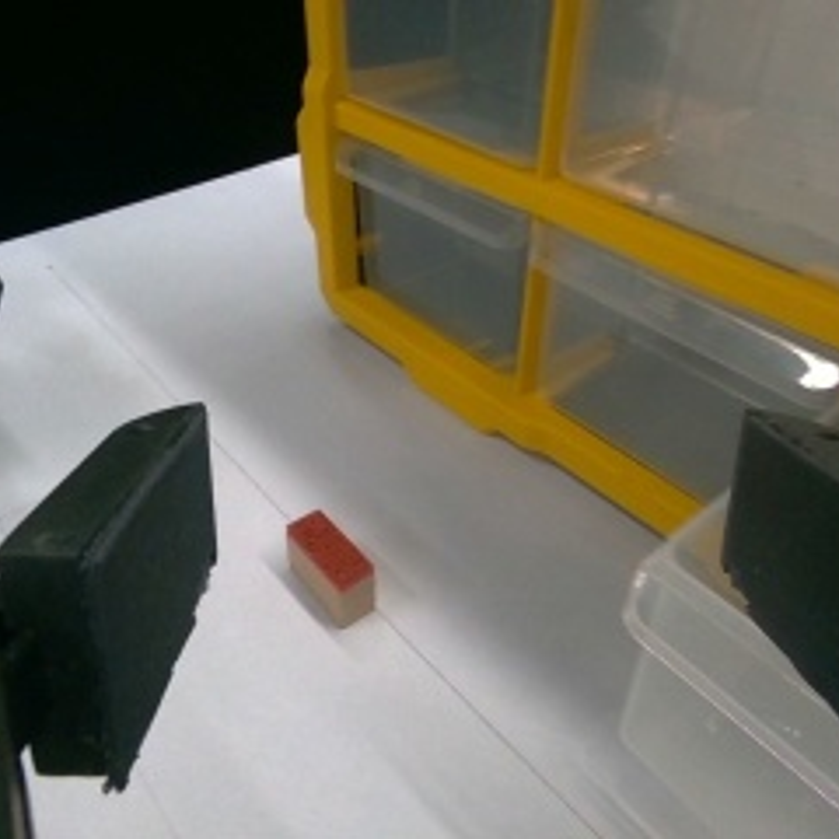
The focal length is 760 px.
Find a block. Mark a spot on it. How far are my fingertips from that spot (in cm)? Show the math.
Where the fingertips would meet: pixel (460, 463), depth ≈ 11.2 cm
Block: pixel (333, 568), depth ≈ 26.0 cm
Ahead = object depth − fingertip depth = 26.0 − 11.2 = 14.8 cm
Right of the fingertips ≈ -3.2 cm
Down from the fingertips ≈ 4.5 cm
Distance = √(ahead² + right² + down²) = √(14.8² + (-3.2)² + 4.5²) = 15.8 cm
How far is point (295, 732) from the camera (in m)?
0.24
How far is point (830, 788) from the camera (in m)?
0.14
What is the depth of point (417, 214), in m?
0.34
